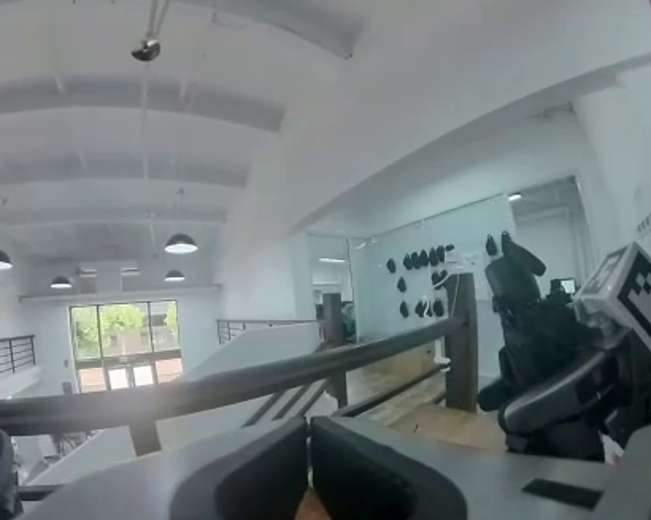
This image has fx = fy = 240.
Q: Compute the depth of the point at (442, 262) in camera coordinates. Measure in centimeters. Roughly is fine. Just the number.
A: 339
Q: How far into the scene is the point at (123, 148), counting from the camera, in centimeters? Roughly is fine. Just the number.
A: 272
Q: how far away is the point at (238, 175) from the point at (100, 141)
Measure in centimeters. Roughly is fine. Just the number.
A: 228
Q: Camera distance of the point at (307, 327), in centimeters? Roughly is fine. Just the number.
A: 242
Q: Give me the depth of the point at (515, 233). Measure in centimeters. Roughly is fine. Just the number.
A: 263
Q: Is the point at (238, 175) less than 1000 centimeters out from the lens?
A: yes
